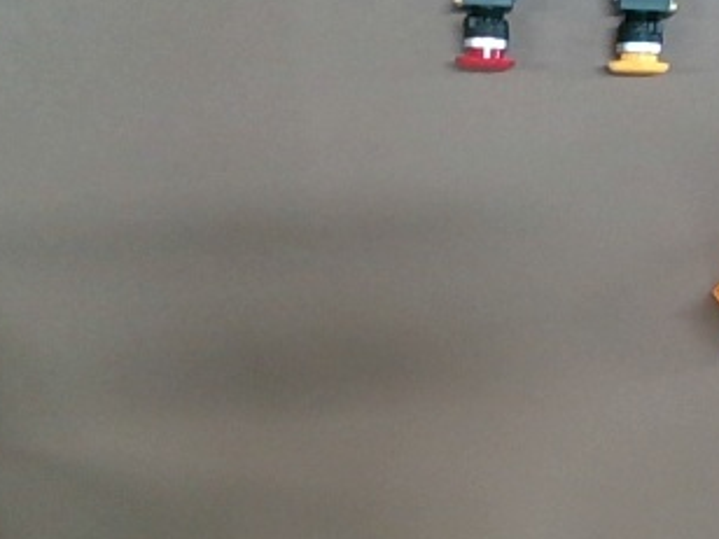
Give the depth of the yellow-capped button @ x=640, y=8 relative to the camera. Give it in cm. No need to be exact. Return JSON.
Answer:
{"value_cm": 54}
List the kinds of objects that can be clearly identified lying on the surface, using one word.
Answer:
Buttons
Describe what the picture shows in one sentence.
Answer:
Two push buttons, one with a red cap and one with a yellow cap, lie at the top of a mostly empty grey-brown surface, with a bit of something orange just showing at the right edge.
From where this photo was taken, how far away is the red-capped button @ x=489, y=3 in cm? No need to be exact. Return JSON.
Answer:
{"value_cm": 55}
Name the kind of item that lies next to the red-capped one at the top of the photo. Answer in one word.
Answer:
Button
